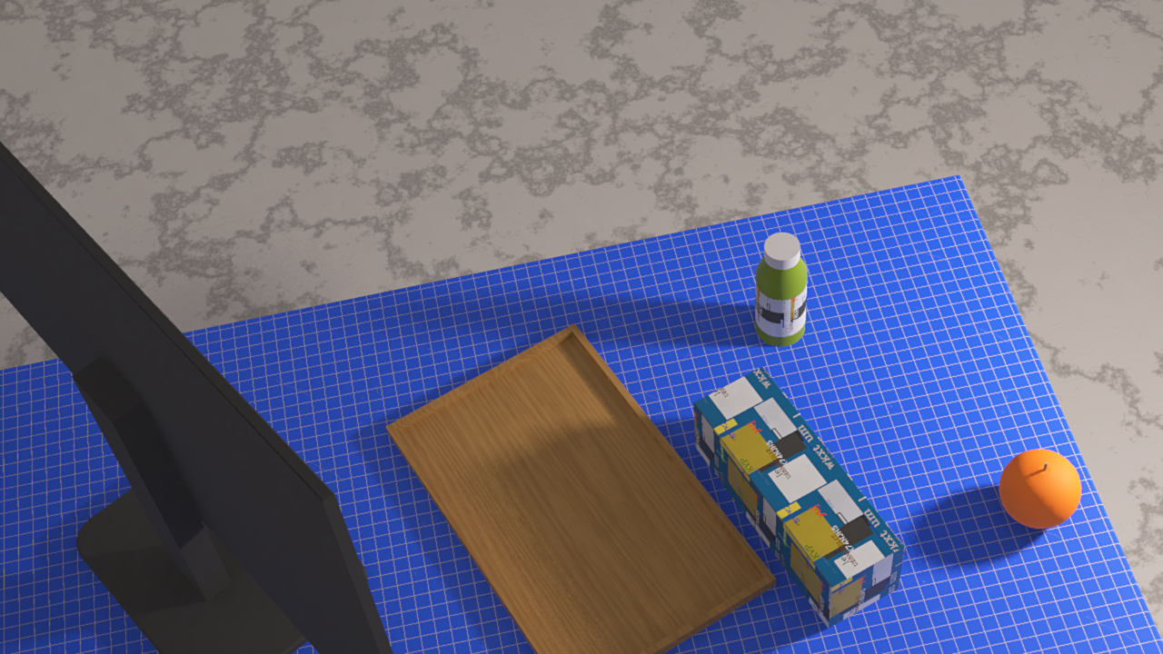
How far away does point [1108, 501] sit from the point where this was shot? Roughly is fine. I'd estimate 7 feet.
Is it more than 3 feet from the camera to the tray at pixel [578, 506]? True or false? true
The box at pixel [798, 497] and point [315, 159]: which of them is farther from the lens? Point [315, 159] is the farther one.
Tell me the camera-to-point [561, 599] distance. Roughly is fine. 5 feet or so.
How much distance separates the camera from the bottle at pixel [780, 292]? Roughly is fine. It's about 5 feet away.
